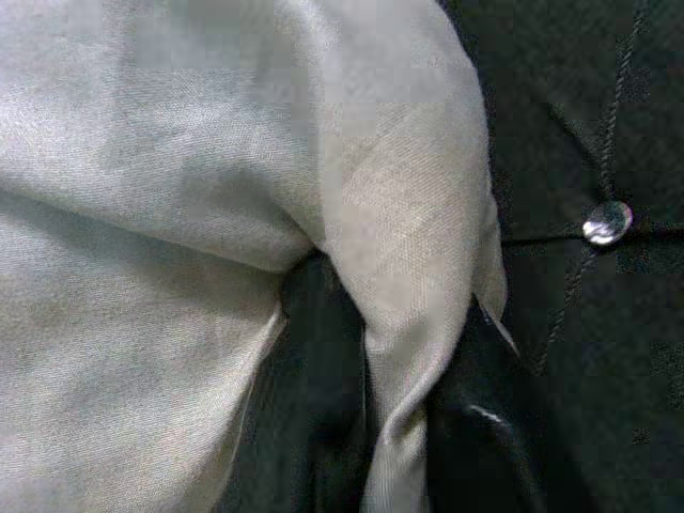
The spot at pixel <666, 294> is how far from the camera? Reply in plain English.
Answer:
From the lens, the spot at pixel <666, 294> is about 17.1 centimeters away.
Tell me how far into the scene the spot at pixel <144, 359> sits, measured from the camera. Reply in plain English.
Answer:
From the viewpoint of this photo, the spot at pixel <144, 359> is 8.0 centimeters away.
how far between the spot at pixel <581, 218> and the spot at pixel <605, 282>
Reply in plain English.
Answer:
The distance from the spot at pixel <581, 218> to the spot at pixel <605, 282> is 3.2 centimeters.
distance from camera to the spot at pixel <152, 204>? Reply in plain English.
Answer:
From the lens, the spot at pixel <152, 204> is about 7.0 centimeters away.
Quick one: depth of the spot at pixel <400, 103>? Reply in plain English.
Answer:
From the viewpoint of this photo, the spot at pixel <400, 103> is 6.5 centimeters away.
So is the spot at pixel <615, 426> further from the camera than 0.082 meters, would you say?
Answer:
yes
